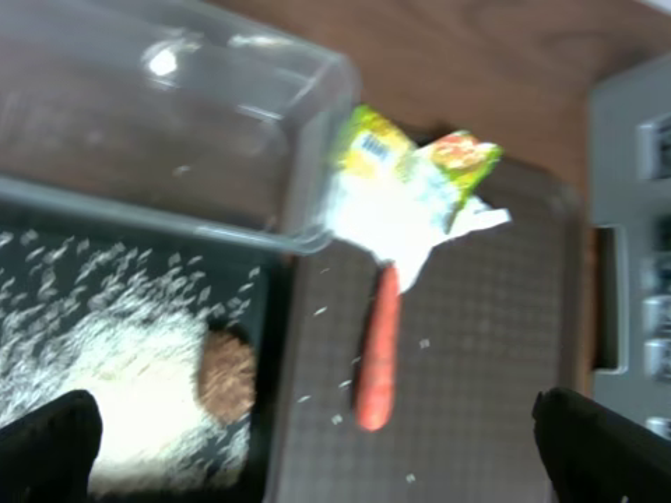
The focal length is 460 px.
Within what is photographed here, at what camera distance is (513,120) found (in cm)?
47.7

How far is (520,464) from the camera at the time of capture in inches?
17.02

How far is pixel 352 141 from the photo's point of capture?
1.216ft

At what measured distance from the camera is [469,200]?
40.7cm

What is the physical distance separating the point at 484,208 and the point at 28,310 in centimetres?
37.5

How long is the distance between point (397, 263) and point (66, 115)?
27.9 centimetres

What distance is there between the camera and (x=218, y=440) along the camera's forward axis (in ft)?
1.082

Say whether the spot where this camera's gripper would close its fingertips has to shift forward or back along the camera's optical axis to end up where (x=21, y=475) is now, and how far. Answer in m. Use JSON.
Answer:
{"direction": "back", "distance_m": 0.025}

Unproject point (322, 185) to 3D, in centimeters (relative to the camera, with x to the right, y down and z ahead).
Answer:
(-0.9, -4.4, 30.1)

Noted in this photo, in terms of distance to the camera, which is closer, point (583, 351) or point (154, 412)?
point (154, 412)

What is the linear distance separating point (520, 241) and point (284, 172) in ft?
0.822

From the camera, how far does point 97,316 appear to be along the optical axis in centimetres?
30.8

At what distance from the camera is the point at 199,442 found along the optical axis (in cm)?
32.5

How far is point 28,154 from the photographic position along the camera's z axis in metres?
0.302

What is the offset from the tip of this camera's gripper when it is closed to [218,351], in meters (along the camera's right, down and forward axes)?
(-0.078, 0.037, 0.223)

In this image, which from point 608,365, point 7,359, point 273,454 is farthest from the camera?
point 608,365

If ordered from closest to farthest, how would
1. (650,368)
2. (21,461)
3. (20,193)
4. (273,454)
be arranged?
(21,461)
(20,193)
(273,454)
(650,368)

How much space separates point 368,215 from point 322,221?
0.347 ft

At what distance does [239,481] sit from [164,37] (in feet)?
1.032

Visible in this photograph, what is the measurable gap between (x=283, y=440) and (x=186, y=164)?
0.737ft

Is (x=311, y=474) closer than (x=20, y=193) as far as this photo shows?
No

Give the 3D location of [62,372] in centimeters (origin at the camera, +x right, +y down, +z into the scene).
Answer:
(-18.3, 8.1, 29.6)

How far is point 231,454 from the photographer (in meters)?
0.332

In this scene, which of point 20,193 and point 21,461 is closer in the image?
point 21,461

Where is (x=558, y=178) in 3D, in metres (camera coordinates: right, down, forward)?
(0.236, -0.078, 0.487)

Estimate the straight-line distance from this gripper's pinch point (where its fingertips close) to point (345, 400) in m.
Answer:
0.290

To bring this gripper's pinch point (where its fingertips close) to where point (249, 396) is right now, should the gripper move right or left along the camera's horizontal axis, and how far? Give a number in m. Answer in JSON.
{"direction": "left", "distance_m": 0.057}
